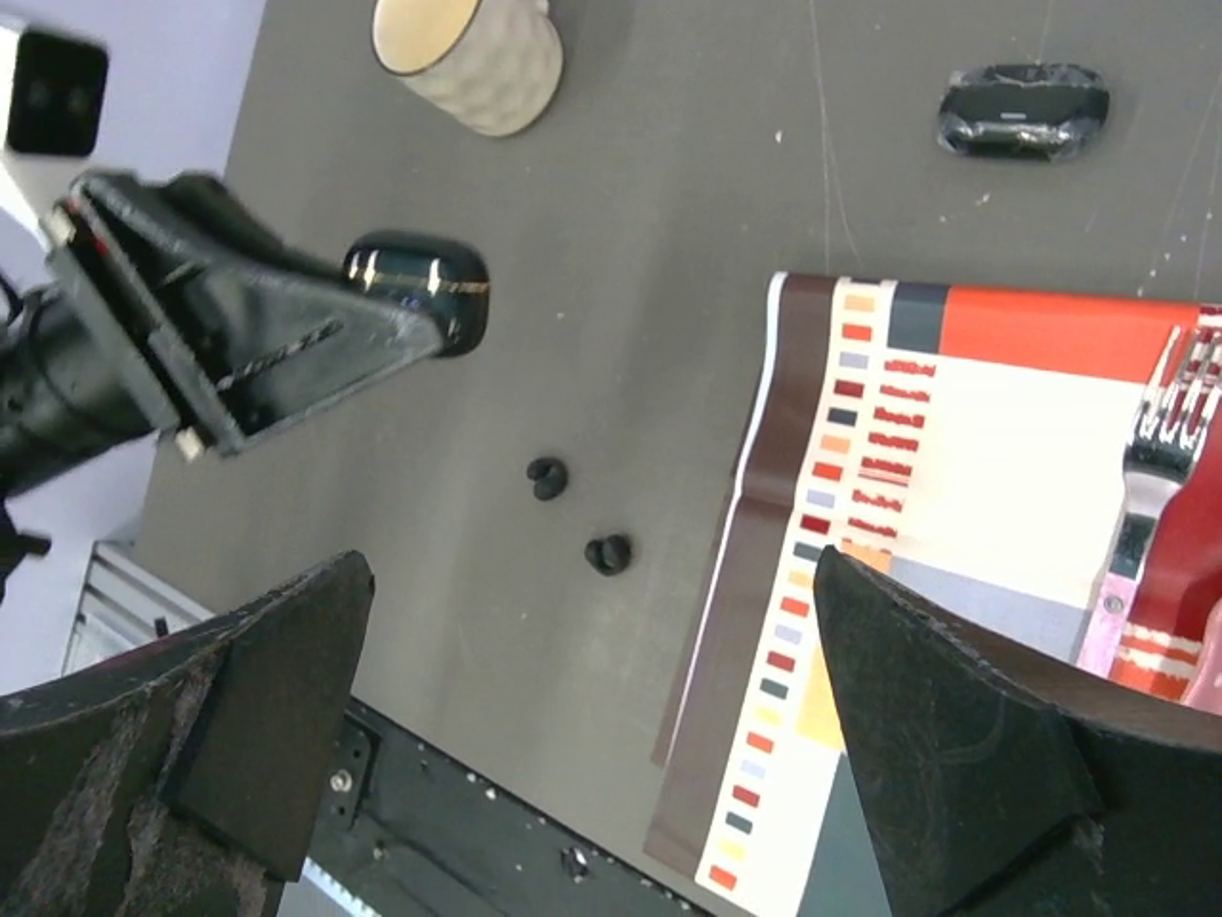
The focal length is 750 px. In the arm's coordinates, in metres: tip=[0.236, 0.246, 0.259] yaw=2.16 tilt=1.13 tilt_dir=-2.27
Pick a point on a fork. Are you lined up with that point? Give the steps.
Fork: at (1169, 428)
Where the gripper would land, going straight down: (857, 586)
Offset right in the picture ≈ 0.129 m
Offset up in the picture ≈ 0.062 m
Picture right, in the arm's axes = (cos(yaw), sin(yaw)) = (cos(2.16), sin(2.16)) = (-0.556, 0.831)
Picture up, in the arm's axes = (-sin(yaw), cos(yaw)) = (-0.831, -0.556)
Move = offset right × picture right + offset up × picture up = 0.129 × (-0.556, 0.831) + 0.062 × (-0.831, -0.556) = (-0.123, 0.073) m
Target = tip + move = (0.236, 0.246) + (-0.123, 0.073) = (0.113, 0.319) m
Distance to move = √((-0.123)² + 0.073²) = 0.143 m
Lined up (within 0.02 m)? 0.143 ≥ 0.02, so no
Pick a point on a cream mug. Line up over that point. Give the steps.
Cream mug: at (485, 58)
Where the gripper would land, going straight down: (857, 586)
Offset right in the picture ≈ -0.173 m
Offset up in the picture ≈ 0.299 m
Picture right, in the arm's axes = (cos(yaw), sin(yaw)) = (cos(2.16), sin(2.16)) = (-0.556, 0.831)
Picture up, in the arm's axes = (-sin(yaw), cos(yaw)) = (-0.831, -0.556)
Move = offset right × picture right + offset up × picture up = -0.173 × (-0.556, 0.831) + 0.299 × (-0.831, -0.556) = (-0.152, -0.310) m
Target = tip + move = (0.236, 0.246) + (-0.152, -0.310) = (0.084, -0.064) m
Distance to move = √((-0.152)² + (-0.310)²) = 0.345 m
Lined up before moving (within 0.02 m)? 0.345 ≥ 0.02, so no
